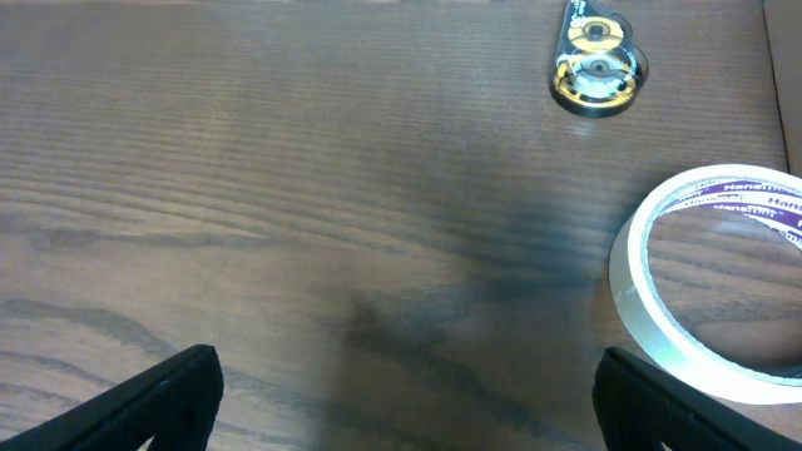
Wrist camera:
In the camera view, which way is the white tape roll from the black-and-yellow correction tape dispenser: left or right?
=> Right.
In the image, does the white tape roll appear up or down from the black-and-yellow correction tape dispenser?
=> Down.
